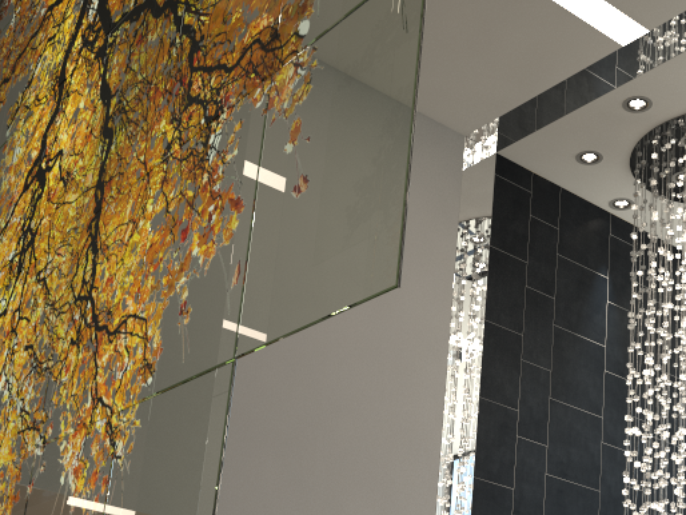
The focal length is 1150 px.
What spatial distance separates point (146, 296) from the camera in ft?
7.88

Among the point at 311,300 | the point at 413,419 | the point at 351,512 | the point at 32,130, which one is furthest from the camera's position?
the point at 413,419

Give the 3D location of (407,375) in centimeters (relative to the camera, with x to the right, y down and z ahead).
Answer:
(41, 76, 734)

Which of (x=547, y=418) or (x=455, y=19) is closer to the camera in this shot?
(x=455, y=19)

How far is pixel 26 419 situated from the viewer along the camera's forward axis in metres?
2.79

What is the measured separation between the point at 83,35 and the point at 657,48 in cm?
471

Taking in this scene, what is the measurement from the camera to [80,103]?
10.4ft

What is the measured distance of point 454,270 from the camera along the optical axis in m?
7.86

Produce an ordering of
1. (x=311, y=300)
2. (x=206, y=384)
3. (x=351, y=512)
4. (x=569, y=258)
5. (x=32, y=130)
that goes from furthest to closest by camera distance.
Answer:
1. (x=569, y=258)
2. (x=351, y=512)
3. (x=32, y=130)
4. (x=206, y=384)
5. (x=311, y=300)

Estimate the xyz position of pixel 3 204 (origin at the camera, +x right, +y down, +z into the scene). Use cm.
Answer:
(-102, -15, 354)

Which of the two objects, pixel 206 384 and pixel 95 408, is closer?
pixel 206 384

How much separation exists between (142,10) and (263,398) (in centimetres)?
390

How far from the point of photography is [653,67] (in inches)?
291

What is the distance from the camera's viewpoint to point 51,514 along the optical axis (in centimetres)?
247

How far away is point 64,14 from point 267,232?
1814 mm

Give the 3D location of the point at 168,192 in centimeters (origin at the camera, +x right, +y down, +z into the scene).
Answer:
(-36, -13, 247)

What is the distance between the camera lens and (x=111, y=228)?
270 centimetres

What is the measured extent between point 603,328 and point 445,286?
157 cm

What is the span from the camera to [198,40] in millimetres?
2602

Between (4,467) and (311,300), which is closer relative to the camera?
(311,300)

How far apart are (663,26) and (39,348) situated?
5.16 meters

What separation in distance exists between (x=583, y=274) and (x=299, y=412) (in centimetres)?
291

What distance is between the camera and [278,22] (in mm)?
2288
